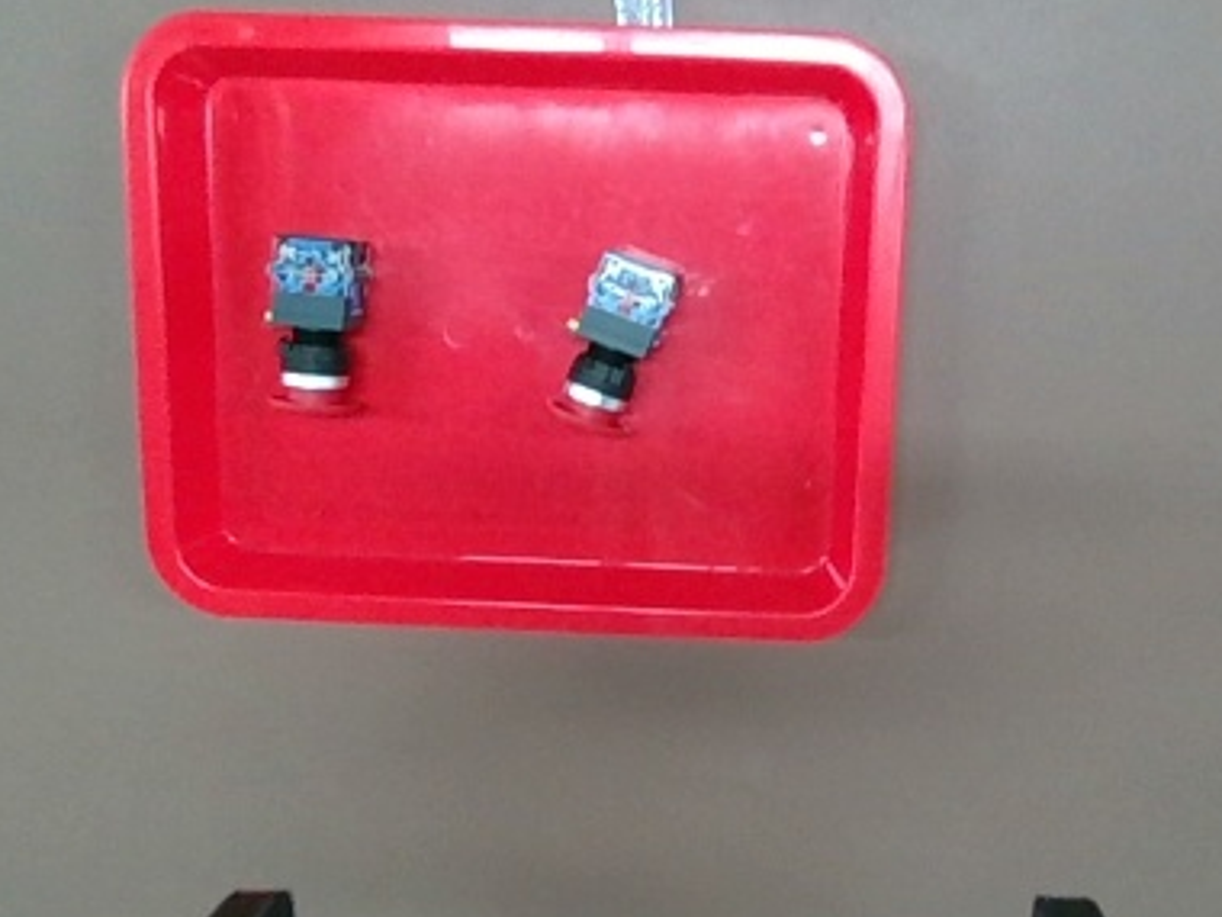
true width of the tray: 33.3cm.
